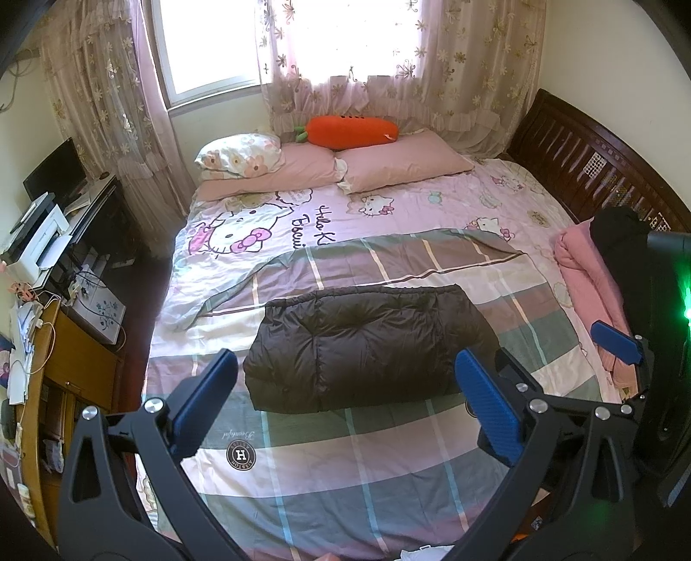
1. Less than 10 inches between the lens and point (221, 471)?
no
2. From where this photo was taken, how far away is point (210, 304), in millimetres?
778
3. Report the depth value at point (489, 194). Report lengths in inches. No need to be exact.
45
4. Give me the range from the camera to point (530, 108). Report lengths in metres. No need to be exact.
1.19
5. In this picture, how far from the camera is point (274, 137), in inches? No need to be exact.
46
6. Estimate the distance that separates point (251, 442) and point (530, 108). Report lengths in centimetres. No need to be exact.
226
